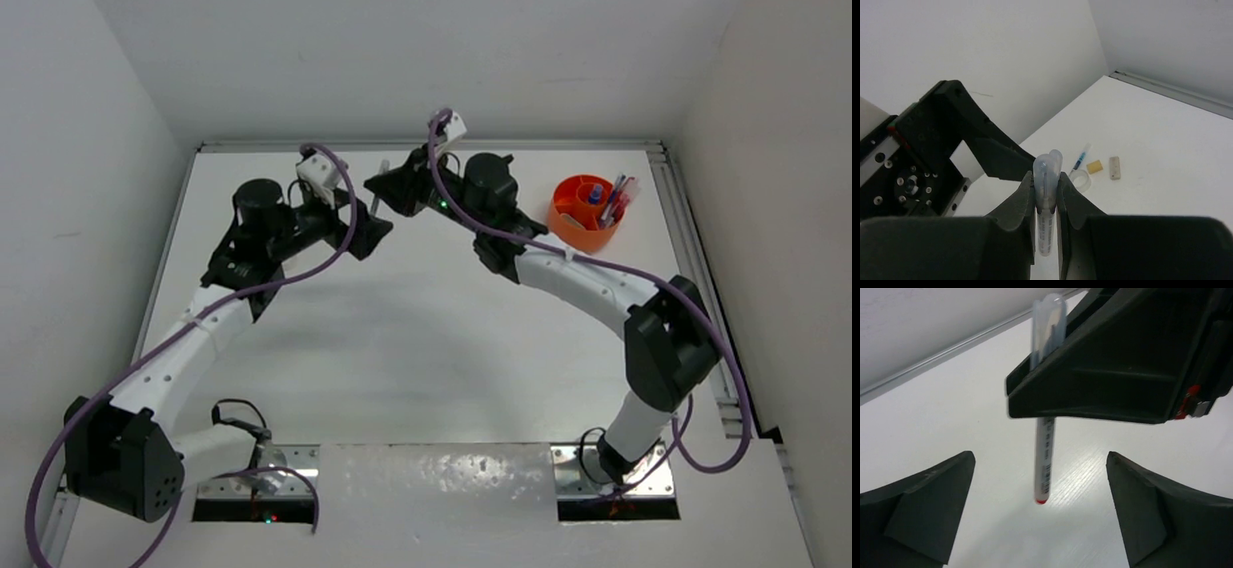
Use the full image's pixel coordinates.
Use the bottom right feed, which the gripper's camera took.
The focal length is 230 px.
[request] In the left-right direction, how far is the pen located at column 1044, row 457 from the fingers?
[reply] Right 0.4 cm.
